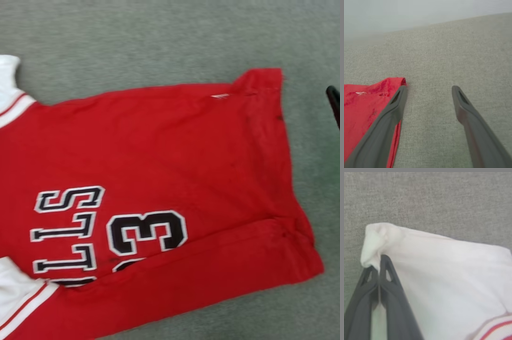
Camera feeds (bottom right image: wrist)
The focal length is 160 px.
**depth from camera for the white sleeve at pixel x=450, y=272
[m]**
0.133

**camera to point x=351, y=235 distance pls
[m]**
0.110

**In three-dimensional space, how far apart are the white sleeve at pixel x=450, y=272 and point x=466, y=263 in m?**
0.016

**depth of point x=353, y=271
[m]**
0.108

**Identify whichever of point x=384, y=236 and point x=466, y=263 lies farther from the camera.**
point x=466, y=263

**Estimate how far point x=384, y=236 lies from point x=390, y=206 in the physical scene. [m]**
0.025

